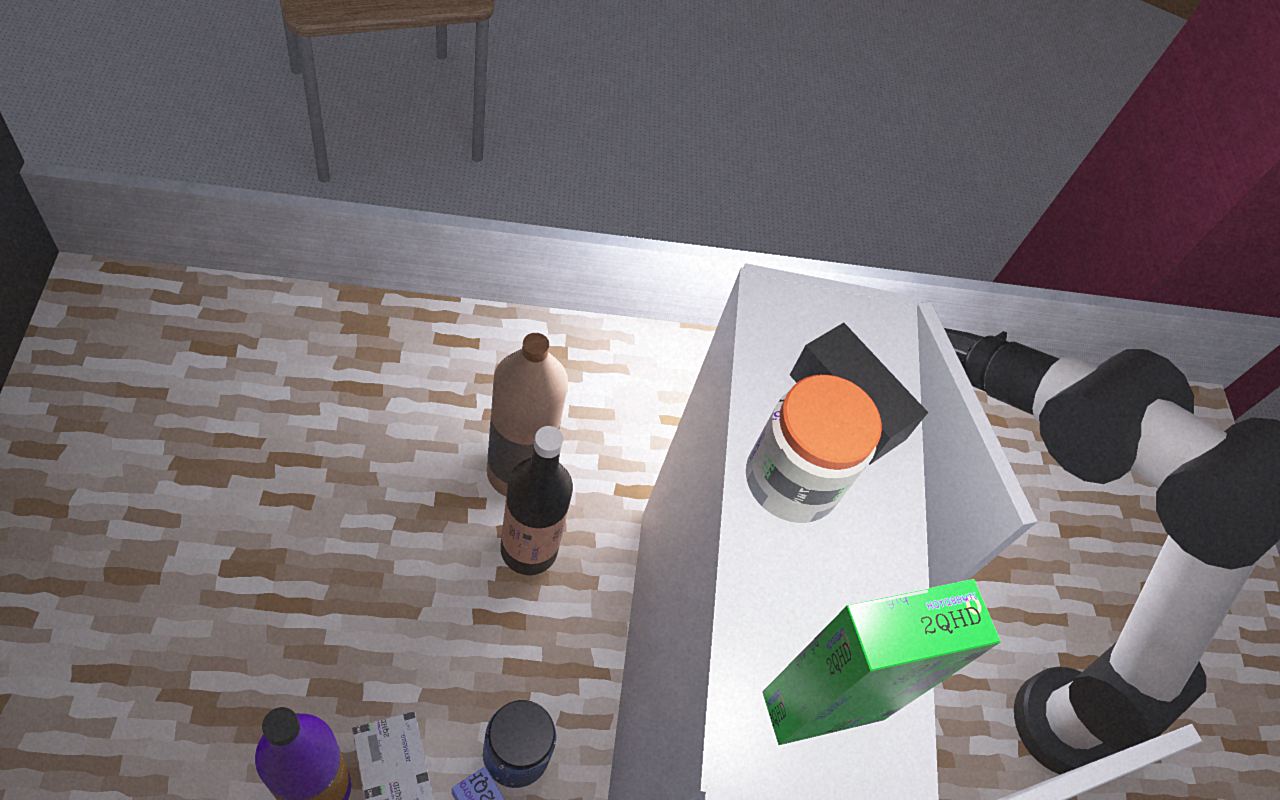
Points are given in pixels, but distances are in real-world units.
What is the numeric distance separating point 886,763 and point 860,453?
0.718 ft

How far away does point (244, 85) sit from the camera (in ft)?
8.420

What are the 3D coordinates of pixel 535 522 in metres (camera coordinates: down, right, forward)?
(0.142, -0.121, 1.171)

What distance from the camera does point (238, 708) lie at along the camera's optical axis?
3.839 feet

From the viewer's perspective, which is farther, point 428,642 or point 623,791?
point 428,642

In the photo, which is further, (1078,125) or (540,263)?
(1078,125)

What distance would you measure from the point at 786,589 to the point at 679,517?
265 millimetres

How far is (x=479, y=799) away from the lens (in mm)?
1126

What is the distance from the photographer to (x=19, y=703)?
1135 mm

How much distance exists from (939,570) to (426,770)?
1.923ft

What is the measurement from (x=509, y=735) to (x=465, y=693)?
13.7cm

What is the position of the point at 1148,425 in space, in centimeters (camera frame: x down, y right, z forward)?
(2.5, 49.6, 98.4)

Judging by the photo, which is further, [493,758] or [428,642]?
[428,642]

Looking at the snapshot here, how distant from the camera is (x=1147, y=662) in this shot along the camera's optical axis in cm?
109.4

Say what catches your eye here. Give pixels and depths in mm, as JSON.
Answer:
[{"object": "box", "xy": [878, 660], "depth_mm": 555}, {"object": "bottle", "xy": [301, 758], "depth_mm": 940}]

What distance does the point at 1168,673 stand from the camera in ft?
3.575

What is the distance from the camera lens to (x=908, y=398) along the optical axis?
32.32 inches

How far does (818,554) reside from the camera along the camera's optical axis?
0.787 m
